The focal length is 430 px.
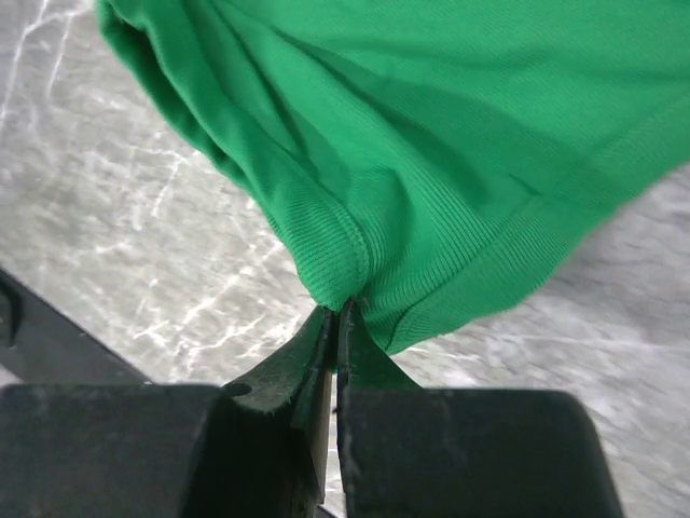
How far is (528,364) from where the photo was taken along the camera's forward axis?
21.9cm

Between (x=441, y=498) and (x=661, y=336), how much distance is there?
0.209 meters

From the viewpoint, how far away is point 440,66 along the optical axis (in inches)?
7.06

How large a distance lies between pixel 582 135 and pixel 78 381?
44.6 cm

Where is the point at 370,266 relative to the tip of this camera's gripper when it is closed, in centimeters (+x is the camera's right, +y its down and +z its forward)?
(1.1, -1.5, 0.2)

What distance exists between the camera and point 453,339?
23.0 centimetres

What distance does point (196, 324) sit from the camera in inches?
11.99

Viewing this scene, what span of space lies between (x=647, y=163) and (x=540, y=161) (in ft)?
0.126

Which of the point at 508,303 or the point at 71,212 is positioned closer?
the point at 508,303

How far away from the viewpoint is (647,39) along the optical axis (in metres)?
0.149

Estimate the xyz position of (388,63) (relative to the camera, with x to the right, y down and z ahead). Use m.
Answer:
(0.015, -0.085, 0.186)

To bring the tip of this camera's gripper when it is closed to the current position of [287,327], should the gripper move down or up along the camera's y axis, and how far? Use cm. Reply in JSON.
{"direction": "down", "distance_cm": 2.7}

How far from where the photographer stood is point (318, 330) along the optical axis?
111mm

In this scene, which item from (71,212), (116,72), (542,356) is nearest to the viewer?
(542,356)

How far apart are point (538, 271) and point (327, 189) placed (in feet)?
0.308

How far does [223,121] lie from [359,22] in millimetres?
75

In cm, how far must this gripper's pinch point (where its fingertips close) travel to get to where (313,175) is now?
7.0

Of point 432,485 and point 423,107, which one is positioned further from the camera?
point 423,107

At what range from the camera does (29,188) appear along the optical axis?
0.321 meters

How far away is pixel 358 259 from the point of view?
0.496ft

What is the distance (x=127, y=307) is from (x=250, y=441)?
329mm

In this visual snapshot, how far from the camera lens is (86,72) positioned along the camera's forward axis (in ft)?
0.849

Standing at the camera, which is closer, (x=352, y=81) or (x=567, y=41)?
(x=567, y=41)

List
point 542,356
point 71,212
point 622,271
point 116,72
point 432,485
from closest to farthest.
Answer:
point 432,485 → point 622,271 → point 542,356 → point 116,72 → point 71,212

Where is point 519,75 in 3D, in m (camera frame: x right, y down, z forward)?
(0.067, -0.073, 0.170)

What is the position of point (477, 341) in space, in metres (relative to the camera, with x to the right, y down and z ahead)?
(0.066, 0.045, 0.225)

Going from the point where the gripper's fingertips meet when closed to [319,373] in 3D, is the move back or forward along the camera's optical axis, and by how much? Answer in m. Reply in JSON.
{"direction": "back", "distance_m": 0.062}
